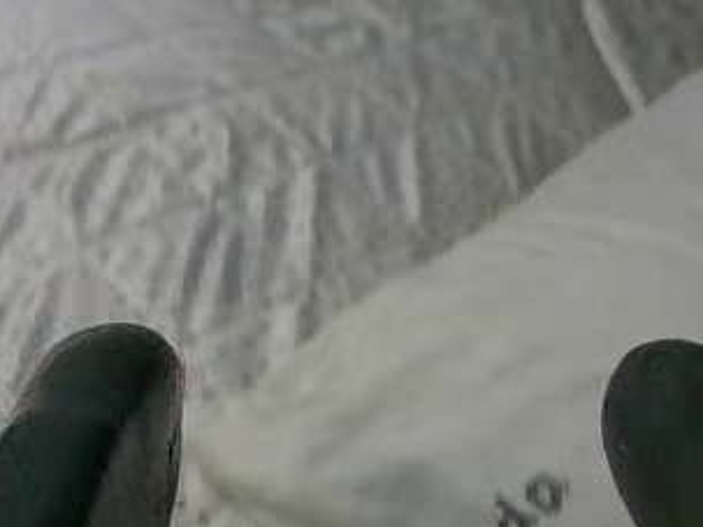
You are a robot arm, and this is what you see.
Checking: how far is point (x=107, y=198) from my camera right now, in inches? approximately 24 in
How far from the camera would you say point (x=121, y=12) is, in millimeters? approximately 799 mm
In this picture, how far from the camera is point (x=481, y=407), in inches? approximately 16 in
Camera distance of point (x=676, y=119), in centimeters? approximately 54 cm
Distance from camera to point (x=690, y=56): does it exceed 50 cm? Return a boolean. true
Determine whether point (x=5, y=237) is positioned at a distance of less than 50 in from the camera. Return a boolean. true
